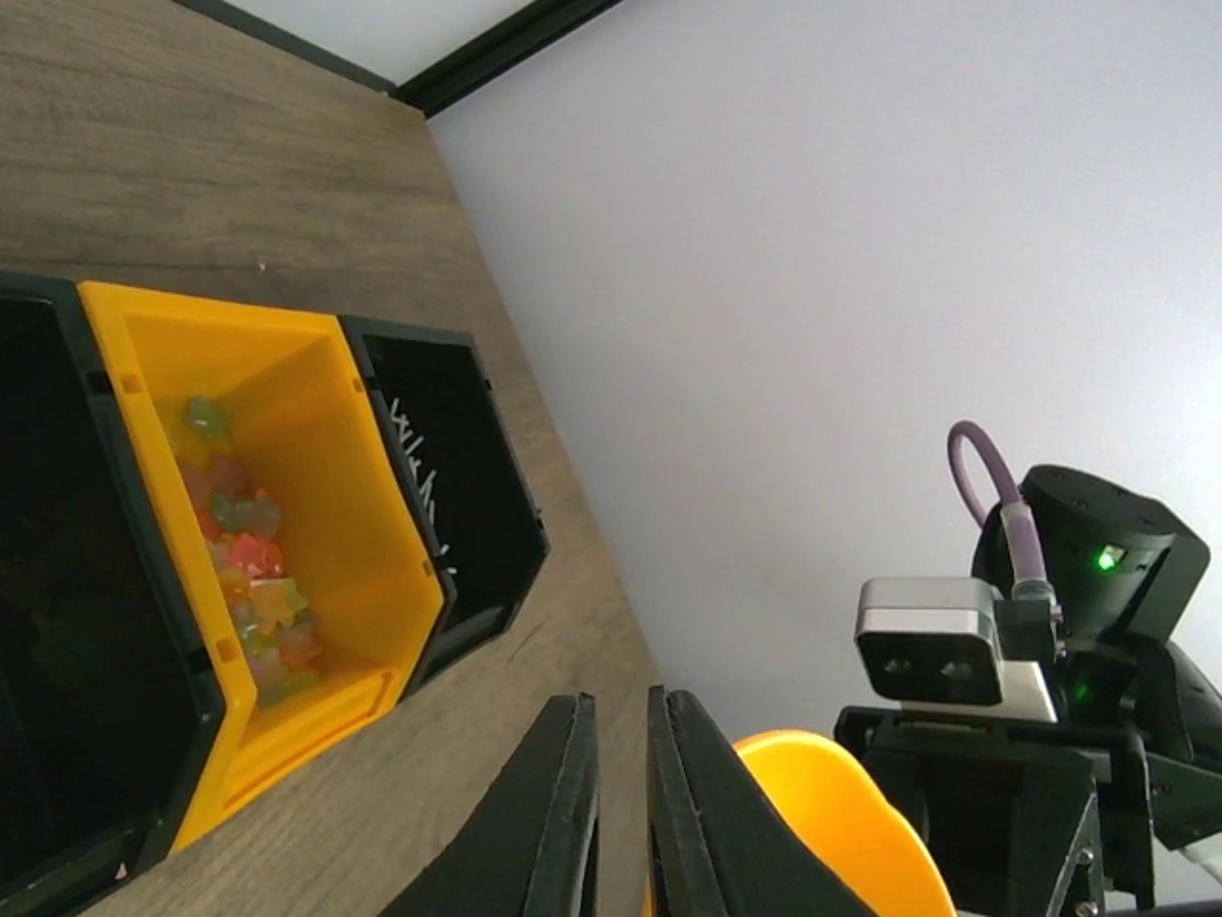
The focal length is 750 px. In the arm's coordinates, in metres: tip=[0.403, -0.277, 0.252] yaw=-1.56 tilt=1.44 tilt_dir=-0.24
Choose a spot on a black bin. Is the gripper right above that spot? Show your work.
Black bin: pixel (430, 390)
Spot straight below the gripper: left of the picture
Gap right in the picture ~ 0.098 m
Gap up in the picture ~ 0.323 m
Picture right, in the arm's axes = (cos(yaw), sin(yaw)) = (cos(-1.56), sin(-1.56)) = (0.011, -1.000)
Picture up, in the arm's axes = (-sin(yaw), cos(yaw)) = (1.000, 0.011)
Move = gap right * picture right + gap up * picture up = 0.098 * (0.011, -1.000) + 0.323 * (1.000, 0.011) = (0.324, -0.094) m
Goal = tip + move = (0.403, -0.277) + (0.324, -0.094) = (0.727, -0.371) m
Distance to move = sqrt(0.324**2 + (-0.094)**2) = 0.337 m
Lined up (within 0.02 m)? 0.337 >= 0.02, so no
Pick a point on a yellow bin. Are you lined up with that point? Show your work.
Yellow bin: pixel (277, 367)
Spot straight below the gripper: left of the picture
Gap right in the picture ~ 0.014 m
Gap up in the picture ~ 0.236 m
Picture right, in the arm's axes = (cos(yaw), sin(yaw)) = (cos(-1.56), sin(-1.56)) = (0.011, -1.000)
Picture up, in the arm's axes = (-sin(yaw), cos(yaw)) = (1.000, 0.011)
Move = gap right * picture right + gap up * picture up = 0.014 * (0.011, -1.000) + 0.236 * (1.000, 0.011) = (0.236, -0.011) m
Goal = tip + move = (0.403, -0.277) + (0.236, -0.011) = (0.639, -0.288) m
Distance to move = sqrt(0.236**2 + (-0.011)**2) = 0.236 m
Lined up (within 0.02 m)? 0.236 >= 0.02, so no
